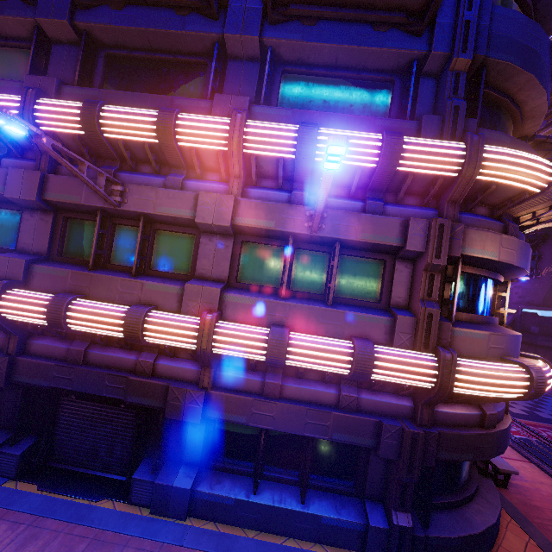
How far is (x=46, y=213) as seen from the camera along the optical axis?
7492mm

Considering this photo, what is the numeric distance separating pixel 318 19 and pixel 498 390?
9493 millimetres

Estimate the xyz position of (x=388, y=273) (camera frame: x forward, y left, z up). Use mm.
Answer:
(6984, -2848, 55)

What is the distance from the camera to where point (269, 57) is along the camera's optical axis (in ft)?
23.0

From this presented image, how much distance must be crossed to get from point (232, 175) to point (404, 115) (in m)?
4.65

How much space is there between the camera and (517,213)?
23.2ft

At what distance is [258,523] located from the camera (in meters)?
6.42

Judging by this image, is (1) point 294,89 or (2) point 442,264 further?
(1) point 294,89

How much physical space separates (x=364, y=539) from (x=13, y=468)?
28.3ft

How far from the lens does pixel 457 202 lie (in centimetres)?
640

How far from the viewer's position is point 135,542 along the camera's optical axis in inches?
226

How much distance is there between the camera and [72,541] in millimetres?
5594

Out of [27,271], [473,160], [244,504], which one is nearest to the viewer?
[473,160]

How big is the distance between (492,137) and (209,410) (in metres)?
9.33

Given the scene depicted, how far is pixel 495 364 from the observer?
6.02m

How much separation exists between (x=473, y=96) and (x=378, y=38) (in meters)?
2.80

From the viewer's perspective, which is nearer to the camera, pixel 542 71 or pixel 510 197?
pixel 510 197

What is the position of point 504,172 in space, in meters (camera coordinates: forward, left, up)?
(5.95, -4.92, 2.24)

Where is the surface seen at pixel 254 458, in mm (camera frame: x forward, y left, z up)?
(7184, 572, -4748)

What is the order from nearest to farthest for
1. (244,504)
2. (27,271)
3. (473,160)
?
(473,160)
(244,504)
(27,271)

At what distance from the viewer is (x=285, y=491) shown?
6770 mm

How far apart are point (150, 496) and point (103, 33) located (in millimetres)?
11875

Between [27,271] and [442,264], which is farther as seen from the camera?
[27,271]
